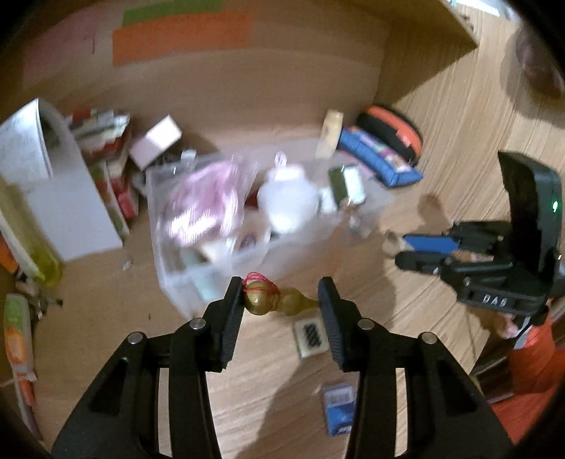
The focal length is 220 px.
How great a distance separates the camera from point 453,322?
197 millimetres

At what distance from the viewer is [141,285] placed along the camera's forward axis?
0.20m

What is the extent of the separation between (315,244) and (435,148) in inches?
13.44

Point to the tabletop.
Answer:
(458, 117)

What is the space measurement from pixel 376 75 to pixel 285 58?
0.768 feet

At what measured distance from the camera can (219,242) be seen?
0.18 metres

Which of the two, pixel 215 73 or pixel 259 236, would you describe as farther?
pixel 215 73

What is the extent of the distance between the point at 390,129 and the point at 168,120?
37.4 centimetres

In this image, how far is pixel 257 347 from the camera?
17.4cm

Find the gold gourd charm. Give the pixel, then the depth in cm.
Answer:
[274, 302], 11.5 cm

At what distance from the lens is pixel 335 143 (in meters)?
0.40

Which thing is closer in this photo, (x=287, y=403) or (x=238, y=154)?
(x=287, y=403)

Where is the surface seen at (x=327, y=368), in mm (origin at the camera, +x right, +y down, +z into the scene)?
(40, 129, 163)

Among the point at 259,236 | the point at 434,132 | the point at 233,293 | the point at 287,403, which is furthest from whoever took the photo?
the point at 434,132

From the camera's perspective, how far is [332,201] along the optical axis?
0.27m

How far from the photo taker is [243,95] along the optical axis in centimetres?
30.6

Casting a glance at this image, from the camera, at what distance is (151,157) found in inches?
9.16

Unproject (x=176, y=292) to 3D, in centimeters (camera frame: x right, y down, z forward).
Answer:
(-7.8, 4.8, 13.9)

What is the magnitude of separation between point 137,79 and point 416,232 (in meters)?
0.49
